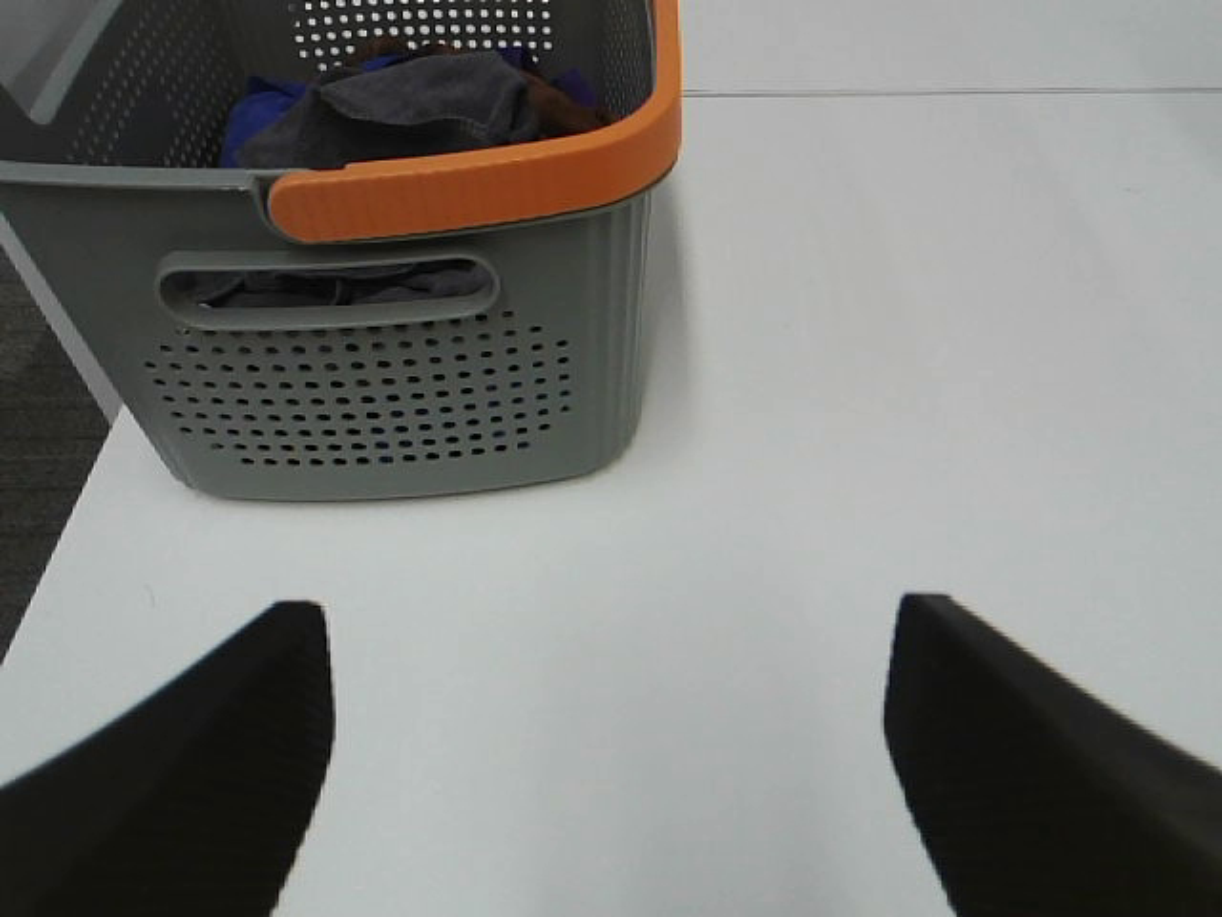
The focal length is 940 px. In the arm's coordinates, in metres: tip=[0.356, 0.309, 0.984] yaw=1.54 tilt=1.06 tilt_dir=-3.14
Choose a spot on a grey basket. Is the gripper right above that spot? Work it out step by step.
Grey basket: pixel (382, 409)
Going straight down, the gripper lands: below the image
Offset right in the image ≈ -0.100 m
Offset up in the image ≈ 0.204 m
Image right, in the arm's axes = (cos(yaw), sin(yaw)) = (cos(1.54), sin(1.54)) = (0.031, 1.000)
Image up, in the arm's axes = (-sin(yaw), cos(yaw)) = (-1.000, 0.031)
Move = offset right × image right + offset up × image up = -0.100 × (0.031, 1.000) + 0.204 × (-1.000, 0.031) = (-0.207, -0.094) m
Target = tip + move = (0.356, 0.309) + (-0.207, -0.094) = (0.149, 0.215) m
Length of the move = √((-0.207)² + (-0.094)²) = 0.227 m
Lined up (within 0.02 m)? 0.227 ≥ 0.02, so no
